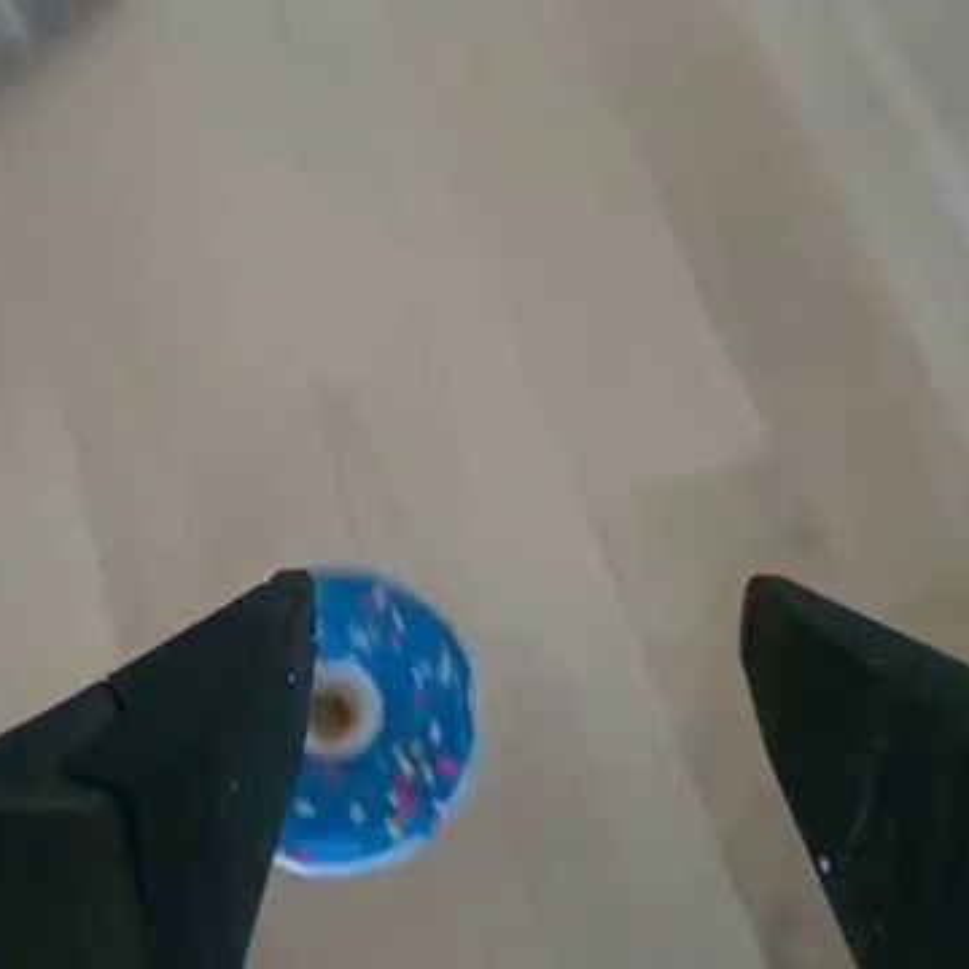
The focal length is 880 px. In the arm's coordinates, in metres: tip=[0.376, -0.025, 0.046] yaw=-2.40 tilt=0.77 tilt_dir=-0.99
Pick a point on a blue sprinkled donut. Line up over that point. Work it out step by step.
Blue sprinkled donut: pixel (364, 720)
Spot straight below the gripper: (475, 689)
Gap right in the image ≈ -0.019 m
Gap up in the image ≈ -0.006 m
Image right, in the arm's axes = (cos(yaw), sin(yaw)) = (cos(-2.40), sin(-2.40)) = (-0.737, -0.675)
Image up, in the arm's axes = (-sin(yaw), cos(yaw)) = (0.675, -0.737)
Move = gap right * image right + gap up * image up = -0.019 * (-0.737, -0.675) + (-0.006) * (0.675, -0.737) = (0.010, 0.017) m
Target = tip + move = (0.376, -0.025) + (0.010, 0.017) = (0.386, -0.008) m
Length of the move = sqrt(0.010^2 + 0.017^2) = 0.01972 m
Lined up to begin with (within 0.02 m)? 0.01972 < 0.02, so yes
